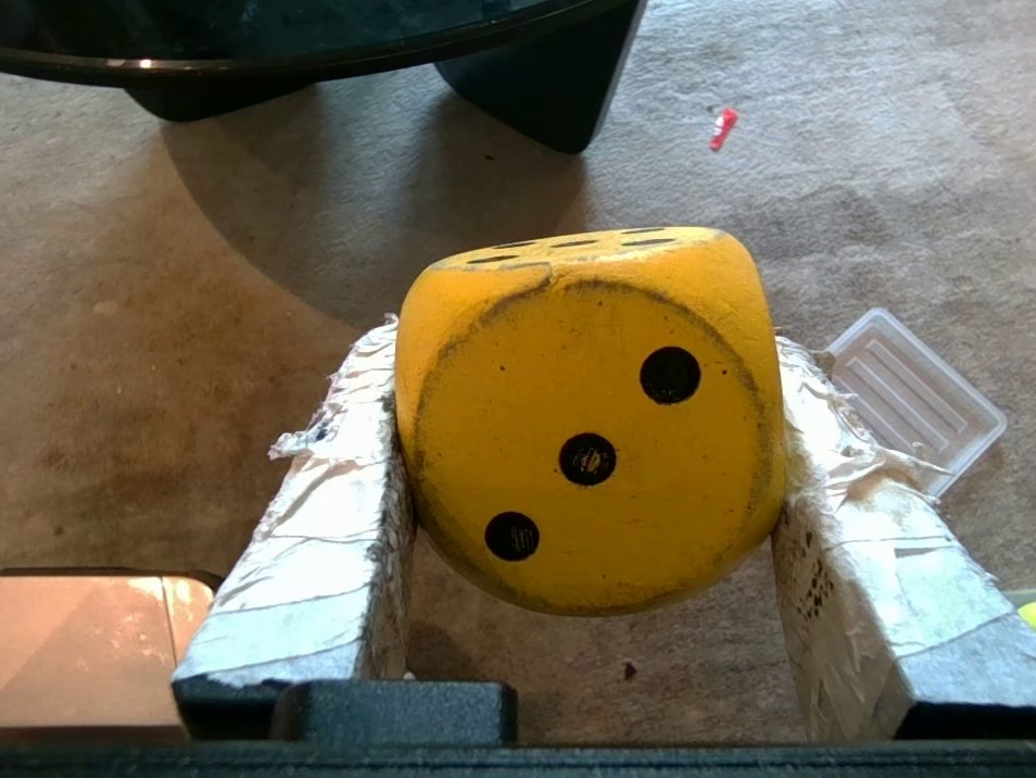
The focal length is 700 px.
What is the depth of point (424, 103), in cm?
95.2
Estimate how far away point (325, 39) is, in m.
0.40
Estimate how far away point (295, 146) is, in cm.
93.7
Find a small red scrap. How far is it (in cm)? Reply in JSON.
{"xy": [722, 129], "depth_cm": 90.8}
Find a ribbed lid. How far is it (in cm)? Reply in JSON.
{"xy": [913, 393], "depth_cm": 75.4}
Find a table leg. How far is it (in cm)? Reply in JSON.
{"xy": [544, 82], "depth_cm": 80.9}
